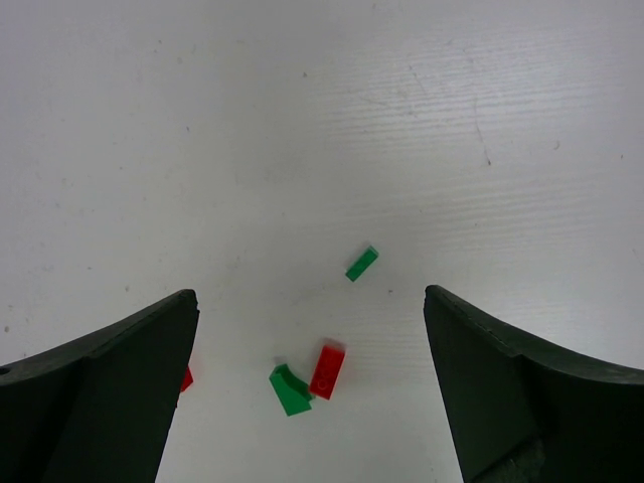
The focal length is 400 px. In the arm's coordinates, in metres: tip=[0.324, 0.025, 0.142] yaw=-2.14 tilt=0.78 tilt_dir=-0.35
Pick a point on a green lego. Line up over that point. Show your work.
Green lego: pixel (369, 256)
Where the gripper would land: (354, 252)
Offset right in the image ≈ 0.011 m
Offset up in the image ≈ -0.002 m
Image right, in the arm's axes = (cos(yaw), sin(yaw)) = (cos(-2.14), sin(-2.14)) = (-0.539, -0.842)
Image up, in the arm's axes = (-sin(yaw), cos(yaw)) = (0.842, -0.539)
Move = offset right * image right + offset up * image up = 0.011 * (-0.539, -0.842) + (-0.002) * (0.842, -0.539) = (-0.008, -0.008) m
Goal = tip + move = (0.324, 0.025) + (-0.008, -0.008) = (0.316, 0.017) m
Distance to move = sqrt((-0.008)^2 + (-0.008)^2) = 0.011 m
Lined up before moving (within 0.02 m)? 0.011 < 0.02, so yes
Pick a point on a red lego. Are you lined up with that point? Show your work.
Red lego: pixel (329, 362)
Where the gripper would land: (354, 252)
Offset right in the image ≈ -0.016 m
Offset up in the image ≈ -0.075 m
Image right, in the arm's axes = (cos(yaw), sin(yaw)) = (cos(-2.14), sin(-2.14)) = (-0.539, -0.842)
Image up, in the arm's axes = (-sin(yaw), cos(yaw)) = (0.842, -0.539)
Move = offset right * image right + offset up * image up = -0.016 * (-0.539, -0.842) + (-0.075) * (0.842, -0.539) = (-0.055, 0.054) m
Goal = tip + move = (0.324, 0.025) + (-0.055, 0.054) = (0.269, 0.079) m
Distance to move = sqrt((-0.055)^2 + 0.054^2) = 0.077 m
Lined up (within 0.02 m)? 0.077 >= 0.02, so no
